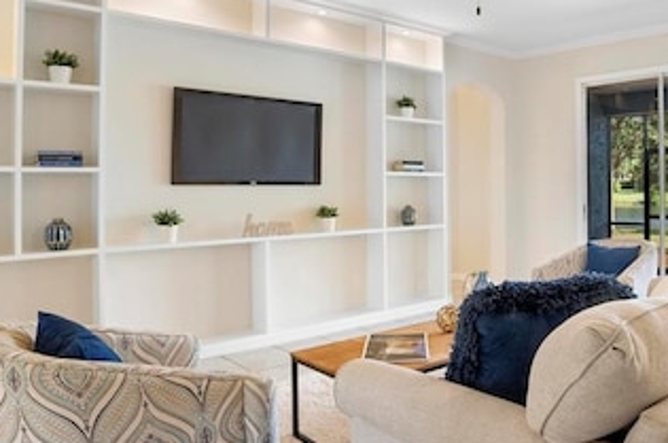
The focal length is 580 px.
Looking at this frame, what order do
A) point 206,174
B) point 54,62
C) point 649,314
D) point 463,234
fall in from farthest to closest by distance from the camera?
point 463,234
point 206,174
point 54,62
point 649,314

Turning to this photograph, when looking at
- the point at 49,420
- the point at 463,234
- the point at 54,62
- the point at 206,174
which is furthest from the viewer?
the point at 463,234

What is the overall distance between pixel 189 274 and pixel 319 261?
1111 mm

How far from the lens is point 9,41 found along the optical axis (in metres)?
3.81

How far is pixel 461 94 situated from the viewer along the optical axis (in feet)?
24.5

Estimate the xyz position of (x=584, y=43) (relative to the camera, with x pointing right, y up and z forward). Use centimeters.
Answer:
(263, 187, 560)

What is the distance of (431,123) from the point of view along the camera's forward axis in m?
5.48

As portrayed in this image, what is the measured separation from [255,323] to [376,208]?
139cm

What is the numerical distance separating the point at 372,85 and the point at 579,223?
2.62 meters

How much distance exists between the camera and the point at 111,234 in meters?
4.25

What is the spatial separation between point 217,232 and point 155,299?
623 mm

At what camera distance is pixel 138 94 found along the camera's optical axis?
14.0 feet

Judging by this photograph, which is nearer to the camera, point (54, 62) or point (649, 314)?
point (649, 314)

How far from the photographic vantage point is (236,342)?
179 inches

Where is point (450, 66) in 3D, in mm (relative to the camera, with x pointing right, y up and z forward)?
(1231, 1618, 5824)

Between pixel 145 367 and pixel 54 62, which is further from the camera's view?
pixel 54 62

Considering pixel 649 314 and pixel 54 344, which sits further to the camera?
pixel 54 344

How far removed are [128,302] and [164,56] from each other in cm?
172

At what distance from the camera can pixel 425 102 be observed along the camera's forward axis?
568cm

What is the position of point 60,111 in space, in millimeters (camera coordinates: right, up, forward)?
(-1657, 714, 4004)

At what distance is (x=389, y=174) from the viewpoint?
5277 mm

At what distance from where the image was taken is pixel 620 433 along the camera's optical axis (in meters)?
1.18

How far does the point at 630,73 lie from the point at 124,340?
4.97 meters
